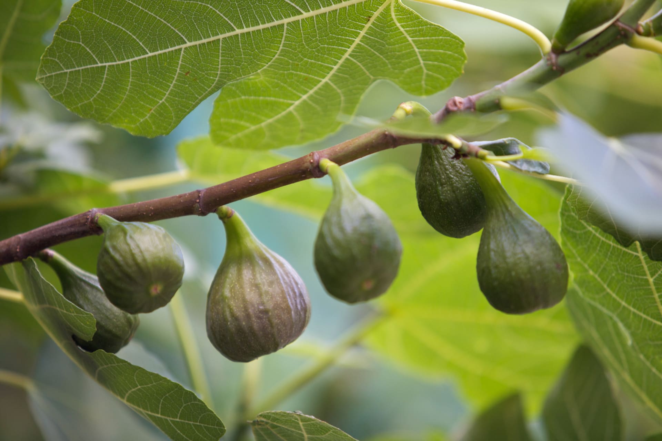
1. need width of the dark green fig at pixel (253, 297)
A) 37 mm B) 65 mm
A
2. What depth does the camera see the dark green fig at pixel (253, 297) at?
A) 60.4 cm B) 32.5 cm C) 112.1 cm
B
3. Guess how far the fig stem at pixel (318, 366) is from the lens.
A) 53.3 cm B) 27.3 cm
A
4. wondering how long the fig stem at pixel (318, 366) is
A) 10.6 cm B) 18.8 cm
A
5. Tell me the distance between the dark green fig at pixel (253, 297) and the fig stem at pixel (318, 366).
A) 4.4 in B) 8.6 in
B
